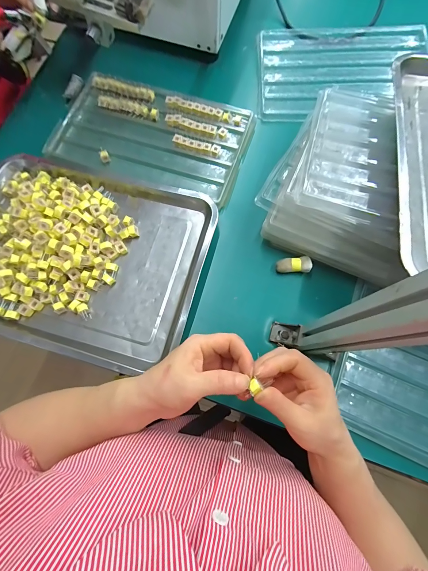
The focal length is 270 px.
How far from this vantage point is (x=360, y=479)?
0.820ft

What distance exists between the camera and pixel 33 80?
53.1cm

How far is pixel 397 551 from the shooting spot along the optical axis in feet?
0.81

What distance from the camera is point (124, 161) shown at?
18.83 inches

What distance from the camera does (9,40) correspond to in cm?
45.5

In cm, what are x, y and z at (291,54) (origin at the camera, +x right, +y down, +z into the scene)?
(15.2, -44.9, 52.6)

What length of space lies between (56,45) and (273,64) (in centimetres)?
43.7

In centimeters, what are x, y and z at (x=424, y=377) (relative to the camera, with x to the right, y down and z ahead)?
(28.3, 12.4, 36.3)

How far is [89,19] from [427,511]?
1619 millimetres

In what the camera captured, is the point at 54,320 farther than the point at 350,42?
No

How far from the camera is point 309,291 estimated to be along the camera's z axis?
40.1 centimetres

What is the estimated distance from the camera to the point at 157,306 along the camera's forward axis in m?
0.40

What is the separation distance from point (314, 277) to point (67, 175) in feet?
1.47

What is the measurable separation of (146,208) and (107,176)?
0.10m

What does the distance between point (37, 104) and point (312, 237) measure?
23.41 inches

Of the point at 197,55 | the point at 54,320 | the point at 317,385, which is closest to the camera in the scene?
the point at 317,385

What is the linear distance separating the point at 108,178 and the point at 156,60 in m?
0.29

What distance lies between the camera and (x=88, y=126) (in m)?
0.49

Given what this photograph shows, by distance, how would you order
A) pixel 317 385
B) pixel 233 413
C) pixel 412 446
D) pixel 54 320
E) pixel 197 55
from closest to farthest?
pixel 317 385 < pixel 412 446 < pixel 54 320 < pixel 233 413 < pixel 197 55

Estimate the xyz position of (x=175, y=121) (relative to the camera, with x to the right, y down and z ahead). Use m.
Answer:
(-0.068, -0.290, 0.478)

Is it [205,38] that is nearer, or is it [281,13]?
[205,38]

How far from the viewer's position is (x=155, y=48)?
542mm
